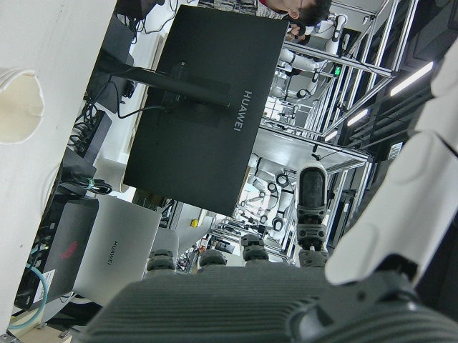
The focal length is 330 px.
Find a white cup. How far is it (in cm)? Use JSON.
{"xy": [18, 104], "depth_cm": 38.4}
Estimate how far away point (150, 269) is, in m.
0.184
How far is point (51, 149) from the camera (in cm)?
62.3
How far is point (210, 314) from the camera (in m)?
0.095
